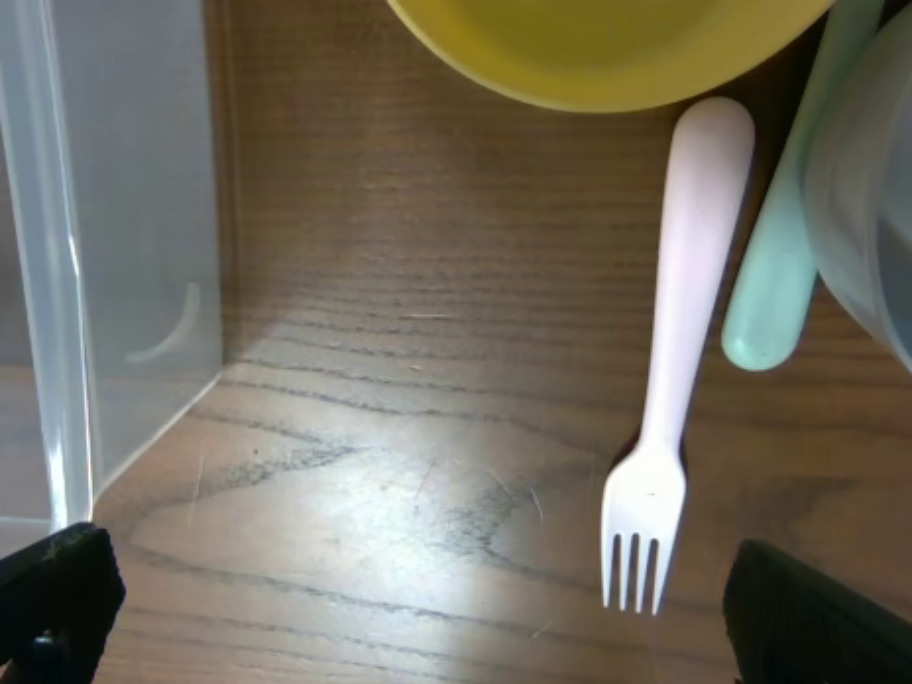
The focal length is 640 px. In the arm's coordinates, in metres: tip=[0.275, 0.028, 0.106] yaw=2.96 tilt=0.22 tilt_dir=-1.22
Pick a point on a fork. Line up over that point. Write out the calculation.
Fork: pixel (714, 138)
Where the gripper would land: (456, 372)
Offset right in the picture: about 0.070 m
Offset up in the picture: about 0.072 m
Picture right, in the arm's axes = (cos(yaw), sin(yaw)) = (cos(2.96), sin(2.96)) = (-0.984, 0.181)
Picture up, in the arm's axes = (-sin(yaw), cos(yaw)) = (-0.181, -0.984)
Move = offset right * picture right + offset up * picture up = 0.070 * (-0.984, 0.181) + 0.072 * (-0.181, -0.984) = (-0.082, -0.058) m
Goal = tip + move = (0.275, 0.028) + (-0.082, -0.058) = (0.193, -0.030) m
Length of the move = sqrt((-0.082)^2 + (-0.058)^2) = 0.100 m
Lined up already (within 0.02 m)? 0.100 >= 0.02, so no
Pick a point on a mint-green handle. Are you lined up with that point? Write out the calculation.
Mint-green handle: pixel (769, 301)
Where the gripper would land: (456, 372)
Offset right in the picture: about 0.089 m
Offset up in the picture: about 0.028 m
Picture right, in the arm's axes = (cos(yaw), sin(yaw)) = (cos(2.96), sin(2.96)) = (-0.984, 0.181)
Picture up, in the arm's axes = (-sin(yaw), cos(yaw)) = (-0.181, -0.984)
Move = offset right * picture right + offset up * picture up = 0.089 * (-0.984, 0.181) + 0.028 * (-0.181, -0.984) = (-0.093, -0.011) m
Goal = tip + move = (0.275, 0.028) + (-0.093, -0.011) = (0.182, 0.017) m
Length of the move = sqrt((-0.093)^2 + (-0.011)^2) = 0.094 m
Lined up (within 0.02 m)? 0.094 >= 0.02, so no
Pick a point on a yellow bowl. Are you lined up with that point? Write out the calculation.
Yellow bowl: pixel (572, 56)
Where the gripper would land: (456, 372)
Offset right in the picture: about 0.031 m
Offset up in the picture: about 0.094 m
Picture right, in the arm's axes = (cos(yaw), sin(yaw)) = (cos(2.96), sin(2.96)) = (-0.984, 0.181)
Picture up, in the arm's axes = (-sin(yaw), cos(yaw)) = (-0.181, -0.984)
Move = offset right * picture right + offset up * picture up = 0.031 * (-0.984, 0.181) + 0.094 * (-0.181, -0.984) = (-0.048, -0.087) m
Goal = tip + move = (0.275, 0.028) + (-0.048, -0.087) = (0.227, -0.059) m
Length of the move = sqrt((-0.048)^2 + (-0.087)^2) = 0.099 m
Lined up (within 0.02 m)? 0.099 >= 0.02, so no
